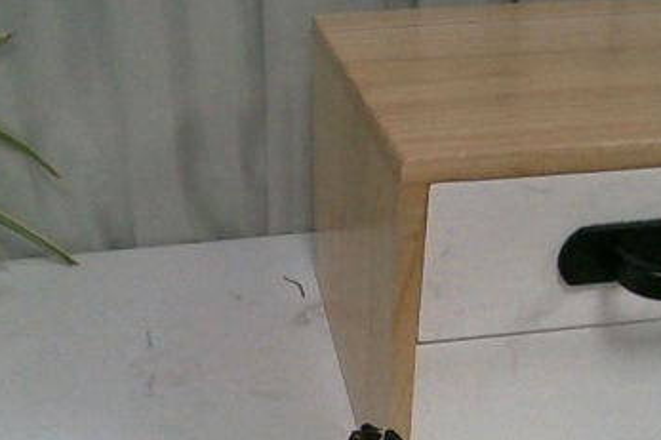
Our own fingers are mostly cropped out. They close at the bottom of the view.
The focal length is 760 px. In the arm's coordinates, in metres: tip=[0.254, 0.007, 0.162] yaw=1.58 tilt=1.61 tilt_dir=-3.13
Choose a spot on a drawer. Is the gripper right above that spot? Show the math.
Drawer: pixel (494, 246)
Going straight down, the gripper lands: below the image
Gap right in the image ≈ 0.082 m
Gap up in the image ≈ 0.207 m
Image right, in the arm's axes = (cos(yaw), sin(yaw)) = (cos(1.58), sin(1.58)) = (-0.009, 1.000)
Image up, in the arm's axes = (-sin(yaw), cos(yaw)) = (-1.000, -0.009)
Move = gap right × image right + gap up × image up = 0.082 × (-0.009, 1.000) + 0.207 × (-1.000, -0.009) = (-0.208, 0.080) m
Goal = tip + move = (0.254, 0.007) + (-0.208, 0.080) = (0.046, 0.087) m
Length of the move = √((-0.208)² + 0.080²) = 0.223 m
Lined up (within 0.02 m)? 0.223 ≥ 0.02, so no
